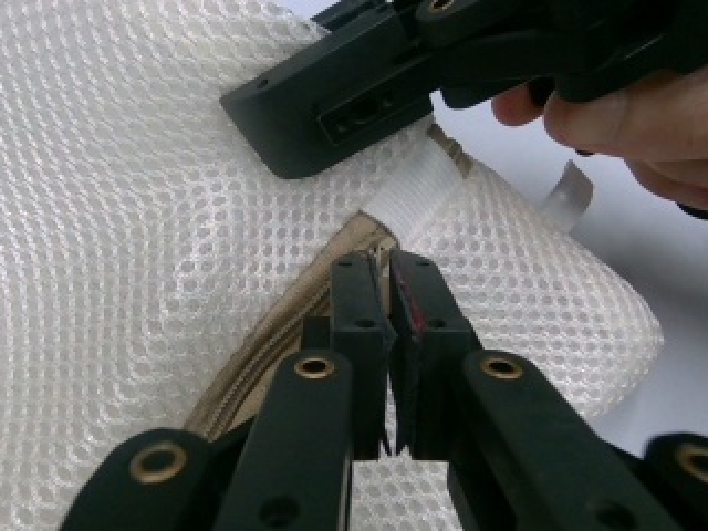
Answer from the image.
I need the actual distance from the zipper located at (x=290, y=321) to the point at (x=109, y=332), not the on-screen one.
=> roughly 5.1 cm
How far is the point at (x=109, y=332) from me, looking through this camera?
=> roughly 12.8 cm
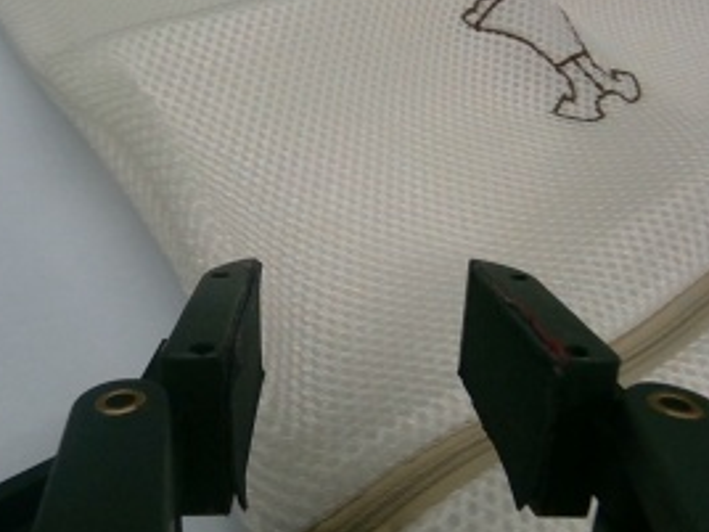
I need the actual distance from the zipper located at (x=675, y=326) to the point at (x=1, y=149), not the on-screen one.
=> roughly 23.1 cm
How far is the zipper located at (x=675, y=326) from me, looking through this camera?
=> roughly 17.6 cm
